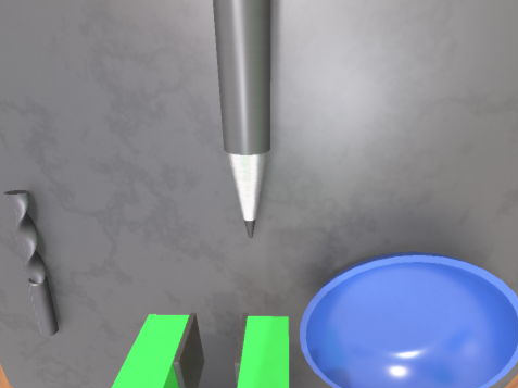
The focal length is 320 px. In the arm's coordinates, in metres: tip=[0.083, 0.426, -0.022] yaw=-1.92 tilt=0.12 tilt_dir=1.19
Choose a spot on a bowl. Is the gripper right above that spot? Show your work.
Bowl: pixel (413, 329)
Going straight down, the gripper lands at: (258, 243)
Error right in the picture ≈ 0.081 m
Error up in the picture ≈ -0.043 m
Picture right, in the arm's axes = (cos(yaw), sin(yaw)) = (cos(-1.92), sin(-1.92)) = (-0.342, -0.940)
Picture up, in the arm's axes = (-sin(yaw), cos(yaw)) = (0.940, -0.342)
Move = error right × picture right + error up × picture up = 0.081 × (-0.342, -0.940) + (-0.043) × (0.940, -0.342) = (-0.068, -0.061) m
Goal = tip + move = (0.083, 0.426) + (-0.068, -0.061) = (0.015, 0.365) m
Length of the move = √((-0.068)² + (-0.061)²) = 0.091 m
Lined up (within 0.02 m)? 0.091 ≥ 0.02, so no
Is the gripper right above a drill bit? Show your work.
Drill bit: pixel (34, 263)
Going straight down, the gripper lands at: (258, 243)
Error right in the picture ≈ -0.126 m
Error up in the picture ≈ -0.020 m
Picture right, in the arm's axes = (cos(yaw), sin(yaw)) = (cos(-1.92), sin(-1.92)) = (-0.342, -0.940)
Picture up, in the arm's axes = (-sin(yaw), cos(yaw)) = (0.940, -0.342)
Move = error right × picture right + error up × picture up = -0.126 × (-0.342, -0.940) + (-0.020) × (0.940, -0.342) = (0.024, 0.125) m
Goal = tip + move = (0.083, 0.426) + (0.024, 0.125) = (0.107, 0.551) m
Length of the move = √(0.024² + 0.125²) = 0.127 m
Lined up (within 0.02 m)? 0.127 ≥ 0.02, so no
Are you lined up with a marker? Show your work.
Marker: pixel (244, 79)
Going straight down, the gripper lands at: (258, 243)
Error right in the picture ≈ 0.003 m
Error up in the picture ≈ 0.073 m
Picture right, in the arm's axes = (cos(yaw), sin(yaw)) = (cos(-1.92), sin(-1.92)) = (-0.342, -0.940)
Picture up, in the arm's axes = (-sin(yaw), cos(yaw)) = (0.940, -0.342)
Move = error right × picture right + error up × picture up = 0.003 × (-0.342, -0.940) + 0.073 × (0.940, -0.342) = (0.068, -0.028) m
Goal = tip + move = (0.083, 0.426) + (0.068, -0.028) = (0.151, 0.398) m
Length of the move = √(0.068² + (-0.028)²) = 0.074 m
Lined up (within 0.02 m)? 0.074 ≥ 0.02, so no
